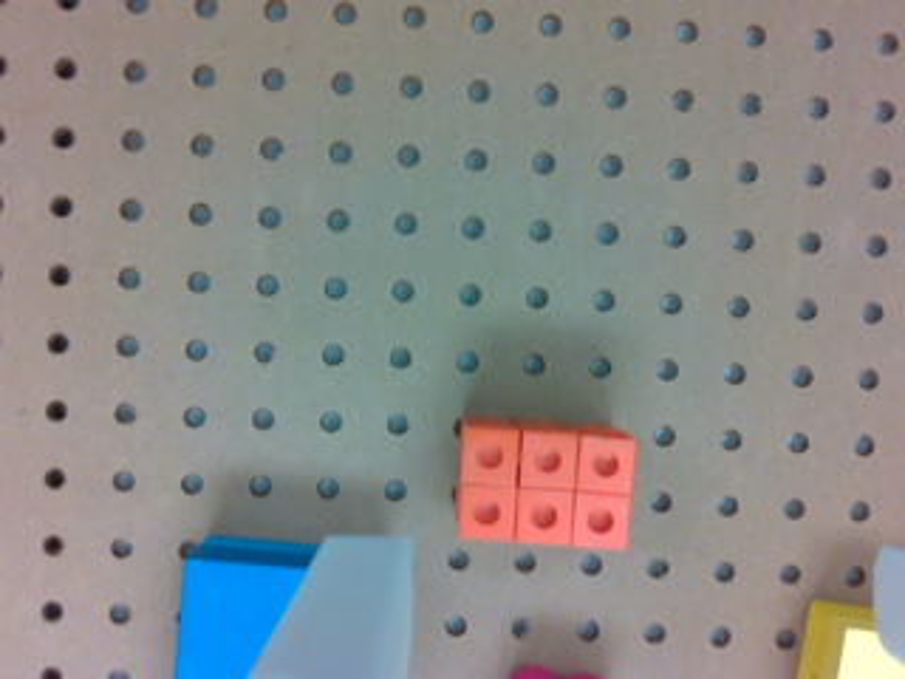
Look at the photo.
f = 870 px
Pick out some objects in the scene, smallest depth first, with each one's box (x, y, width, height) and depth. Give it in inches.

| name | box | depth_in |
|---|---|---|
| orange cube block | [515, 419, 65, 70] | 11.2 |
| orange cube block | [461, 416, 59, 71] | 11.3 |
| orange cube block | [455, 484, 60, 56] | 11.3 |
| orange cube block | [515, 489, 59, 57] | 11.3 |
| orange cube block | [571, 492, 60, 60] | 11.3 |
| orange cube block | [577, 424, 59, 71] | 11.4 |
| blue block | [175, 535, 142, 144] | 11.4 |
| yellow block | [798, 600, 107, 79] | 11.9 |

